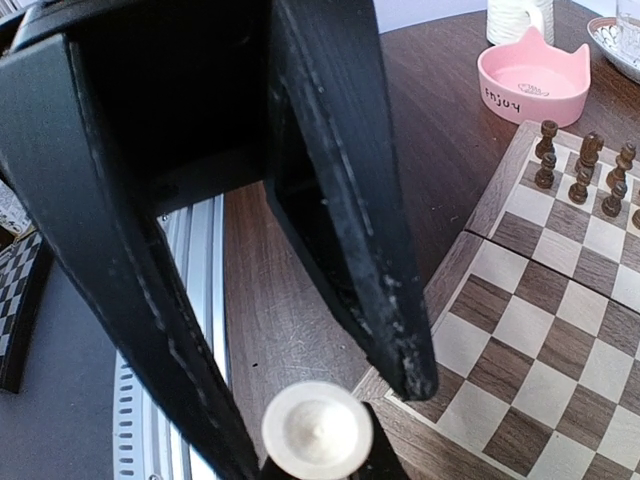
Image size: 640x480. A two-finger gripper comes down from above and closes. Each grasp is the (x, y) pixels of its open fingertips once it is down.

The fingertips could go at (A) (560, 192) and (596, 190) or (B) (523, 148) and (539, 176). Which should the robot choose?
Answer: A

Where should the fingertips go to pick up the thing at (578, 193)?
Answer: [[571, 175], [588, 208]]

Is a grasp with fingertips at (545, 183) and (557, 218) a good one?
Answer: No

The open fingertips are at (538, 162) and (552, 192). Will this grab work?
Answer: Yes

